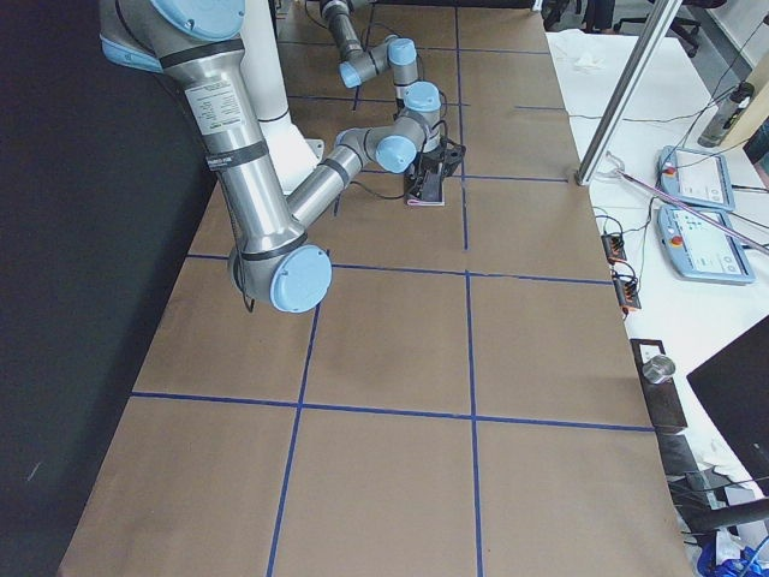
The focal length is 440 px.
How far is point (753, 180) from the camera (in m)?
1.61
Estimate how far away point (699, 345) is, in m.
1.22
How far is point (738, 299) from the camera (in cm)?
131.1
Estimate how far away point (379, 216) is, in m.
1.35
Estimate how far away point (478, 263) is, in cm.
125.8
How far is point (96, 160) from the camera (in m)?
0.97
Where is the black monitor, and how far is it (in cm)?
(733, 385), 88.1 cm
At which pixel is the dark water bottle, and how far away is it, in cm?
(741, 94), 156.1 cm
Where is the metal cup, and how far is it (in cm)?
(657, 369), 107.9 cm
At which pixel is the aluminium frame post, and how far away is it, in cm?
(660, 18), 101.7 cm
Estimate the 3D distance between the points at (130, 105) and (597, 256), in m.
1.29
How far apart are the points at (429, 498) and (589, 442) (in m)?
0.37
